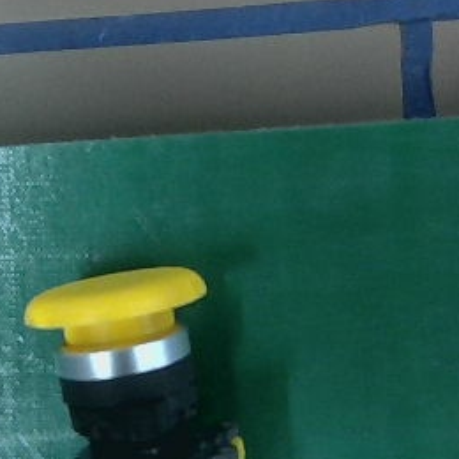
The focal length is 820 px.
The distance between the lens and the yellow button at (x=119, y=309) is 176 millimeters.
